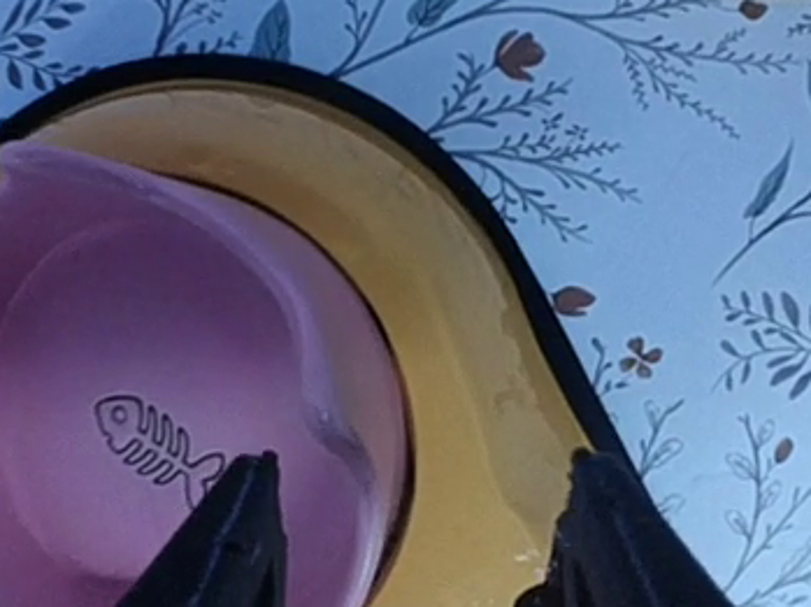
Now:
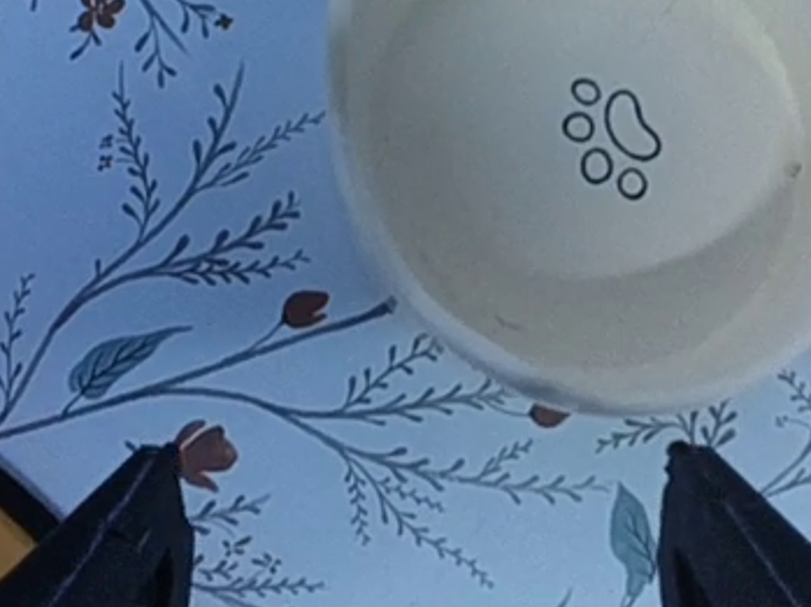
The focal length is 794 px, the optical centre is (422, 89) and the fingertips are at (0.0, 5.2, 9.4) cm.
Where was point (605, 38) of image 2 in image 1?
out of view
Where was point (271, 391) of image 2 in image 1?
[563, 3]
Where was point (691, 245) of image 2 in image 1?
out of view
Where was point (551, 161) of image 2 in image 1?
out of view
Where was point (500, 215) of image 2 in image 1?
out of view
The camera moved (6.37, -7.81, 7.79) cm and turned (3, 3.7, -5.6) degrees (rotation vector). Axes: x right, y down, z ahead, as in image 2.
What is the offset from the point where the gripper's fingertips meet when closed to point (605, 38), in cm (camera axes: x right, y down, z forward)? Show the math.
In image 1: out of view, so can't triangulate
Depth ≈ 19.1 cm
Right of the camera = (x - centre x) × depth / focal length = (605 - 422) × 19.1 / 794 = 4.4 cm
Down from the camera = (y - centre y) × depth / focal length = (38 - 89) × 19.1 / 794 = -1.2 cm
From the fingertips = (right, down, depth) - fingertips = (4.4, -1.2, 19.1) - (0.0, 5.2, 9.4) = (4.4, -6.4, 9.7) cm
Would closing now pinch that exact spot? no
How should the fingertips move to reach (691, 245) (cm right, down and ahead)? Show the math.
In image 1: out of view, so can't triangulate
Depth ≈ 17.8 cm
Right of the camera ≈ 6.4 cm
Down from the camera ≈ 3.7 cm
From the fingertips = (right, down, depth) - fingertips = (6.4, 3.7, 17.8) - (0.0, 5.2, 9.4) = (6.4, -1.5, 8.4) cm
Would closing now pinch that exact spot? no
